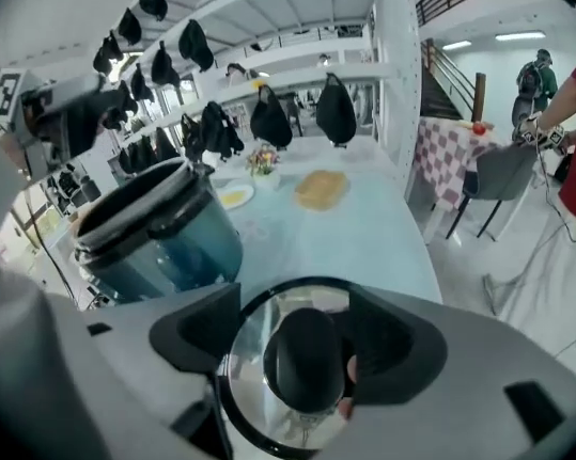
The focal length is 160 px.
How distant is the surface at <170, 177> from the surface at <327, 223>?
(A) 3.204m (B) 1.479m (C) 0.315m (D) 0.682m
C
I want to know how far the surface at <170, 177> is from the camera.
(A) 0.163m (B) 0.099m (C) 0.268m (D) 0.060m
A
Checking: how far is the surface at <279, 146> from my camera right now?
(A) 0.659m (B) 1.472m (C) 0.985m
A
